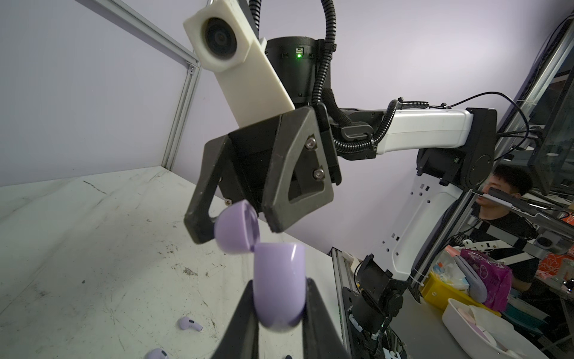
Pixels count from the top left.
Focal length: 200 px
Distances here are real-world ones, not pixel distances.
Please compute the straight-line distance between pixel [73, 69] and pixel [206, 204]. Tell me briefly.
roughly 56.5 cm
From where the camera stands, is pixel [73, 69] or pixel [206, 204] closer? Answer in a sentence.
Pixel [206, 204] is closer.
Pixel [315, 170] nearer to the lens than pixel [468, 13]?
Yes.
Which sits closer to the camera, pixel [197, 149] or pixel [456, 194], in this frame? Tell me briefly.
Going with pixel [456, 194].
depth from camera for pixel [224, 283]
Answer in a sentence.
Pixel [224, 283] sits about 40.2 cm away.
Estimate the true distance between pixel [315, 170] and pixel [456, 194]. Tell me briefly.
About 33.1 cm, straight-line.
